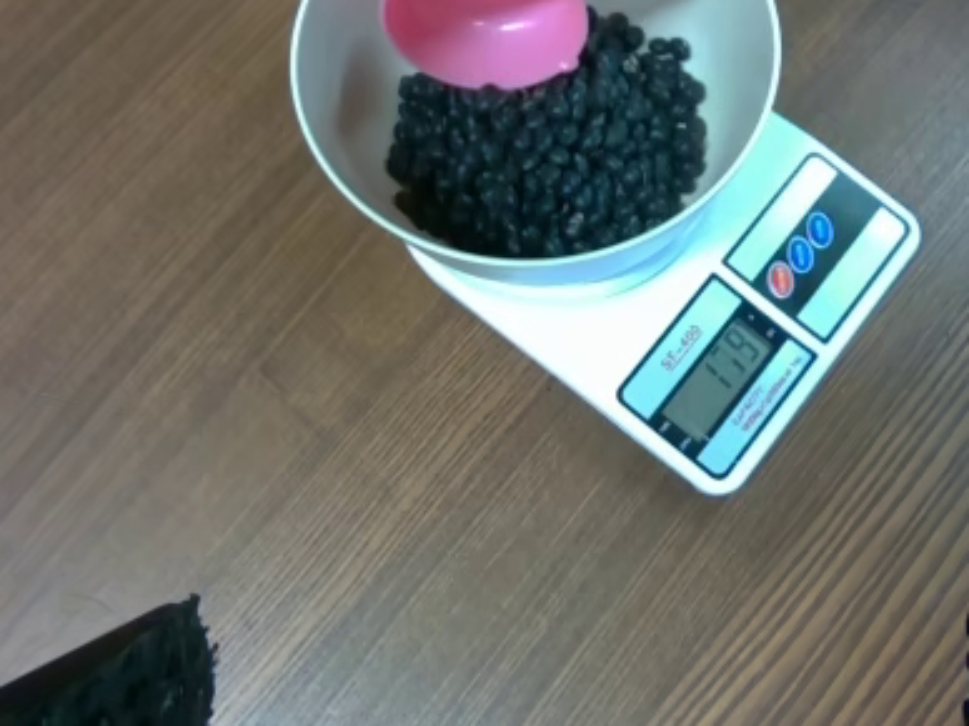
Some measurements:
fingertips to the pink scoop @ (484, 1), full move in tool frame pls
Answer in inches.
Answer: left 1.7 in, then up 2.4 in, then forward 9.4 in
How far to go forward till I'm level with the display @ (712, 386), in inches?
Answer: approximately 8.8 in
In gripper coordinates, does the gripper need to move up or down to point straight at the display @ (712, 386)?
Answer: down
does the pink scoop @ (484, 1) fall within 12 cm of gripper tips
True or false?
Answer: false
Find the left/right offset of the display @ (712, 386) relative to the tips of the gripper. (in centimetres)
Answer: right 4.3 cm
